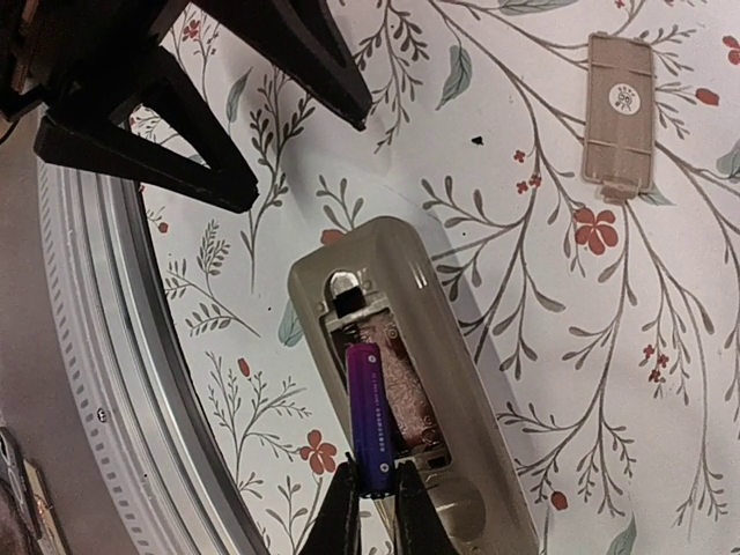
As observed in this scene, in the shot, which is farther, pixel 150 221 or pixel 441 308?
pixel 150 221

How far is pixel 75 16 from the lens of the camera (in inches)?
2.45

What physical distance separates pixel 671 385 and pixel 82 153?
0.199 metres

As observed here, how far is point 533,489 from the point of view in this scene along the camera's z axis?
11.4cm

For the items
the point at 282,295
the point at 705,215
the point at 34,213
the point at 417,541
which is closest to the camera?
the point at 417,541

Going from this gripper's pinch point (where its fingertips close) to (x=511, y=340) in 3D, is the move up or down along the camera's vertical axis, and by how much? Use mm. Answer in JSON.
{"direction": "up", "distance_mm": 31}

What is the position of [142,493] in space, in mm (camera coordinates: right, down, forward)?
(-148, 141, 198)

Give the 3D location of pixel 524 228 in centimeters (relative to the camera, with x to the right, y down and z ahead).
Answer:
(4.8, -1.5, 11.8)

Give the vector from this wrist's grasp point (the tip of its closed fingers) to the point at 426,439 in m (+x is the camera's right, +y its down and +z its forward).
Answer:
(0.015, -0.003, 0.017)

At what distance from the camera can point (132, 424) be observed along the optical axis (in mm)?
201

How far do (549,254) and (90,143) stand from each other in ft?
0.479

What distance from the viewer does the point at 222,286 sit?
0.168m

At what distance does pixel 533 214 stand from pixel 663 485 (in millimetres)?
105

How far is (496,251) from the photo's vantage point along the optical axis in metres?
0.122

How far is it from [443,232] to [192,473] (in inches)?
6.99

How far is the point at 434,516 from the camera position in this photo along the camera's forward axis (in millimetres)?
66

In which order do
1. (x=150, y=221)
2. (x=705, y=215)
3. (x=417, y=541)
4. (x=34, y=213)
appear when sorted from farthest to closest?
1. (x=34, y=213)
2. (x=150, y=221)
3. (x=705, y=215)
4. (x=417, y=541)

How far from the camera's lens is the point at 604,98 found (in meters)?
0.105

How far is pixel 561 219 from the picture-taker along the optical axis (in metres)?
0.113

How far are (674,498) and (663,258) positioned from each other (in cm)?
8.4

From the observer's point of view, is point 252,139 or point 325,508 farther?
point 252,139

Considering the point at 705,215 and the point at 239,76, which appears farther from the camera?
the point at 239,76

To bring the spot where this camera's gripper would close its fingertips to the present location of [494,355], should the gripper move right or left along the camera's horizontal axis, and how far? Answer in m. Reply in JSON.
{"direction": "right", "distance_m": 0.038}

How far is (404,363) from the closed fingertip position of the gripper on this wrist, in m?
0.034

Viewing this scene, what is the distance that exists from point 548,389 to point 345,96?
0.106 m

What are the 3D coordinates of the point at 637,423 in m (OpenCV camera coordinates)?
(0.086, 0.048, 0.101)

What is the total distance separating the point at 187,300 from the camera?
0.178m
